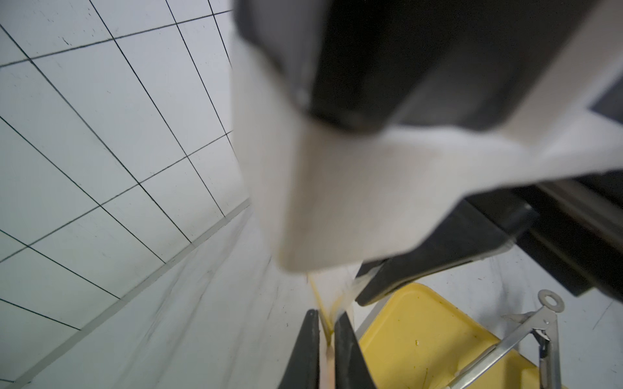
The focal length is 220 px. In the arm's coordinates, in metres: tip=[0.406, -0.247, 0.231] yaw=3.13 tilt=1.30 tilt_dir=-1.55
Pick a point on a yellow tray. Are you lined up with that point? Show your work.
Yellow tray: at (422, 339)
Going straight down, the gripper lands at: (322, 319)
Error right in the image ≈ 0.097 m
Error up in the image ≈ 0.048 m (measured parallel to the ground, though from here the point appears below the landing spot)
Image right, in the arm's axes = (cos(yaw), sin(yaw)) = (cos(3.13), sin(3.13)) = (-1.000, 0.012)
Image up, in the arm's axes = (-sin(yaw), cos(yaw)) = (-0.012, -1.000)
Move = error right · image right + error up · image up = 0.097 · (-1.000, 0.012) + 0.048 · (-0.012, -1.000) = (-0.098, -0.047) m
Goal = tip + move = (0.406, -0.247) + (-0.098, -0.047) = (0.308, -0.294) m
Length of the move = √((-0.098)² + (-0.047)²) = 0.109 m
Lined up (within 0.02 m)? 0.109 ≥ 0.02, so no
